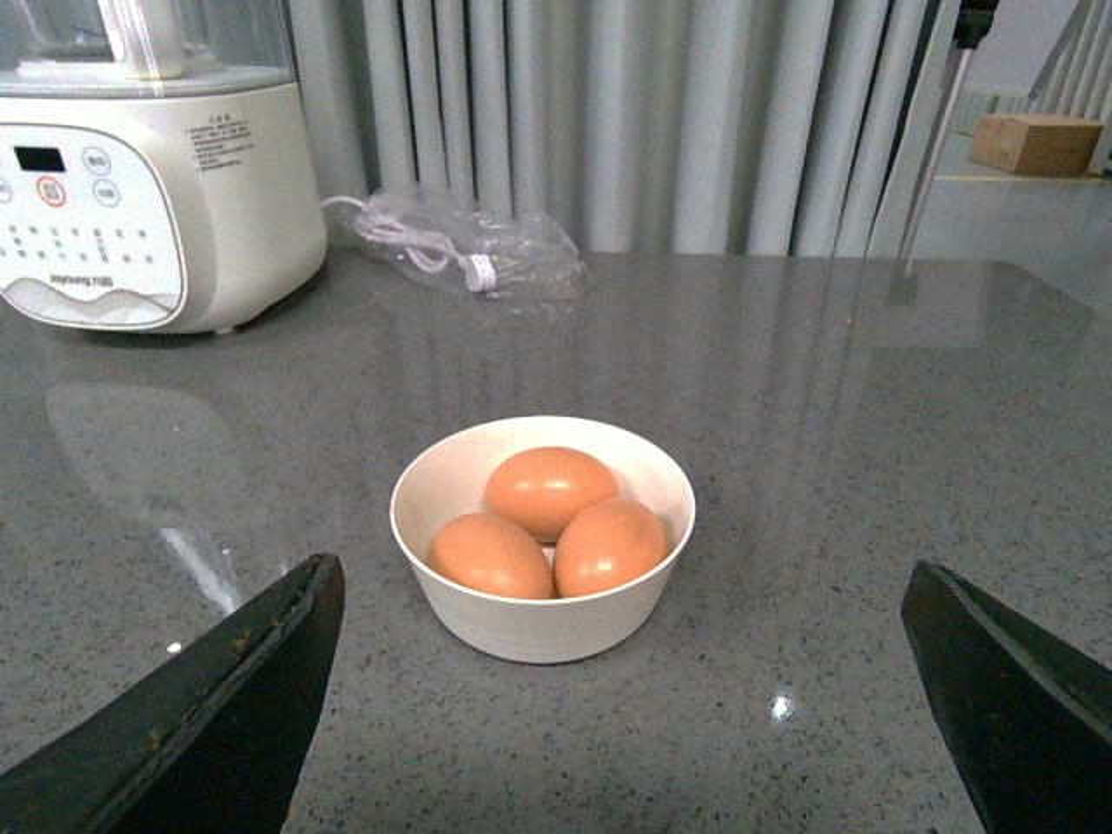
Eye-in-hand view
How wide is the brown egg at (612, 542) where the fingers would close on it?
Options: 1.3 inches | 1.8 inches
1.8 inches
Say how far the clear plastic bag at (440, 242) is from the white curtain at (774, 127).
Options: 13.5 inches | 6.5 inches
13.5 inches
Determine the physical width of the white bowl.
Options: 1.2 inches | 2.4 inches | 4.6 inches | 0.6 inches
4.6 inches
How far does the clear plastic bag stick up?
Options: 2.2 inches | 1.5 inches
2.2 inches
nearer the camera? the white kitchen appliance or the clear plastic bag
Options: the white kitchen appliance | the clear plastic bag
the white kitchen appliance
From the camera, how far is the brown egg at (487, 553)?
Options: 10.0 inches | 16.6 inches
10.0 inches
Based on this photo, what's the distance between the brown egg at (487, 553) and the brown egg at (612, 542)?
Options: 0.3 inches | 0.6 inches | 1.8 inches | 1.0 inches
1.8 inches
